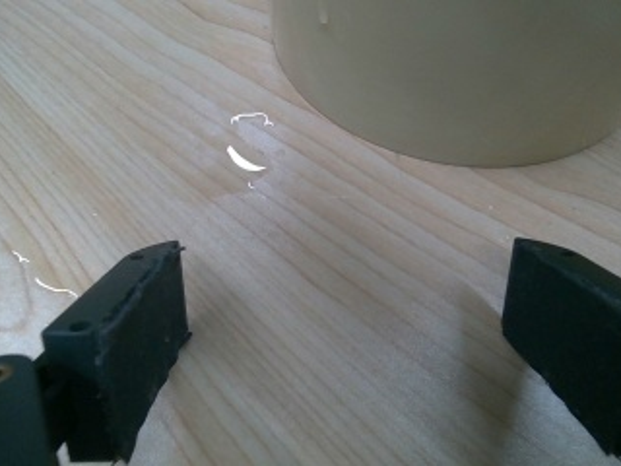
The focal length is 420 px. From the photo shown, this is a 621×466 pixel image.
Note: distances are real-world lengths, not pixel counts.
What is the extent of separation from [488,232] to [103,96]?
0.424 ft

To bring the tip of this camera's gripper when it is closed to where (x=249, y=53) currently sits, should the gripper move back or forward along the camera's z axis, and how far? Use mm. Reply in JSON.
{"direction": "forward", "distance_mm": 39}

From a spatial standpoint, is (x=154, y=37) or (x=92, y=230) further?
(x=154, y=37)

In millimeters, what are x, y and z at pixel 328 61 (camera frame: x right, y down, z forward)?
(5, -48, 118)

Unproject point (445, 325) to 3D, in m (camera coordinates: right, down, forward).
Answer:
(0.033, 0.022, 0.103)

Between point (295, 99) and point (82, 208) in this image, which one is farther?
point (295, 99)

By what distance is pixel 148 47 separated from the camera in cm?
15.3

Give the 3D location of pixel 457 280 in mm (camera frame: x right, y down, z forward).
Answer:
(38, 12, 109)

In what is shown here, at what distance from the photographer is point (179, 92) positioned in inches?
5.59

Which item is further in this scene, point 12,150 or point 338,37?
point 12,150

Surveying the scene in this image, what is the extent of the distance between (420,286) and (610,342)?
48mm

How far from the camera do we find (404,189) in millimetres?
123

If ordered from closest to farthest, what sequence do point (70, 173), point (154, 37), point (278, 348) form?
1. point (278, 348)
2. point (70, 173)
3. point (154, 37)

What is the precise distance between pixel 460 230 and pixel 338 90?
0.053 meters

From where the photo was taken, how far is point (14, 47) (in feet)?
0.502

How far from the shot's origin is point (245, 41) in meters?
0.155

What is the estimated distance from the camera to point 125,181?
4.87 inches

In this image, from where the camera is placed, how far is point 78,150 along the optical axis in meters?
0.129

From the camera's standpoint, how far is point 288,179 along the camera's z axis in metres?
0.124

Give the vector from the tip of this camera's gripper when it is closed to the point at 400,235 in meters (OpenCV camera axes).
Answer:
(0.016, -0.006, 0.003)

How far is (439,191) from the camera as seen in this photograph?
12.2 centimetres

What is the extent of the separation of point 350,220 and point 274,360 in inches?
1.69

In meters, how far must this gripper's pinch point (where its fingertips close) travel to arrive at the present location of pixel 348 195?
0.020

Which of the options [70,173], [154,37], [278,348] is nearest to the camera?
[278,348]

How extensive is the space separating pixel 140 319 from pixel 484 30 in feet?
0.286

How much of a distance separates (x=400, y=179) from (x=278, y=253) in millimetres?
43

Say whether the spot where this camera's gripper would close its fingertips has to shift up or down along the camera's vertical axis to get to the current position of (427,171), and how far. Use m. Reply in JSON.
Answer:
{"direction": "up", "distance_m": 0.025}
